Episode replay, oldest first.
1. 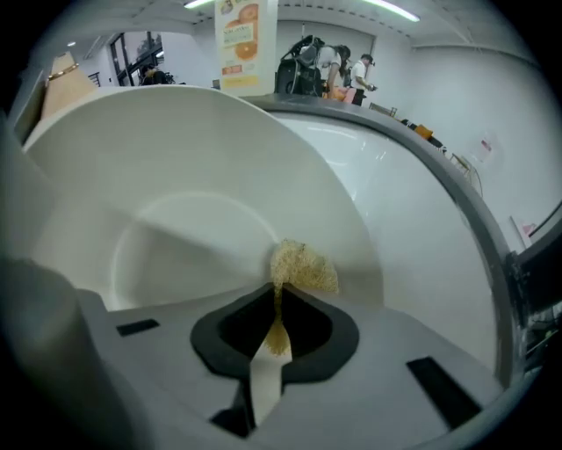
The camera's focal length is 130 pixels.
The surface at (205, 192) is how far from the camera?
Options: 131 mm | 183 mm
131 mm

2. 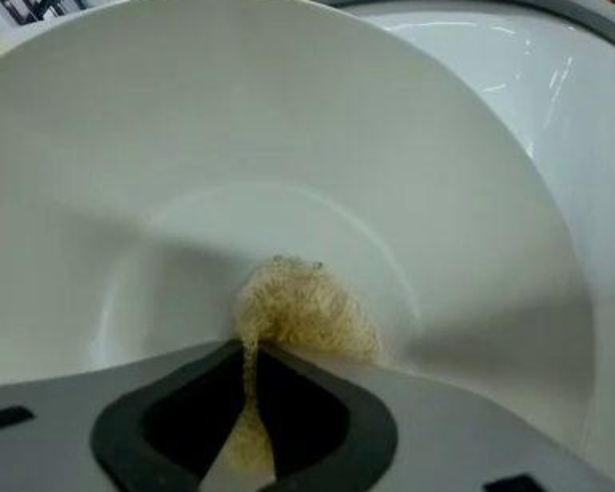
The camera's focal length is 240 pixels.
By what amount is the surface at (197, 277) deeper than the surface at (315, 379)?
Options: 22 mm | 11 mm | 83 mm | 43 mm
43 mm

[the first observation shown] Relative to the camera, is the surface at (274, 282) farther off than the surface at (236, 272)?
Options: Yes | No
No

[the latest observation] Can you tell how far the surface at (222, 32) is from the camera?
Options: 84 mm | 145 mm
84 mm

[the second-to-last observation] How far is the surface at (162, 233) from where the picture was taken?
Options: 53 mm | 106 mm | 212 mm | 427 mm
106 mm

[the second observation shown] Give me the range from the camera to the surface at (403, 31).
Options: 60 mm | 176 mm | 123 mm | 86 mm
123 mm

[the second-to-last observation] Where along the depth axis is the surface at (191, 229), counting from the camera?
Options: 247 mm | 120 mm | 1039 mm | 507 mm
120 mm

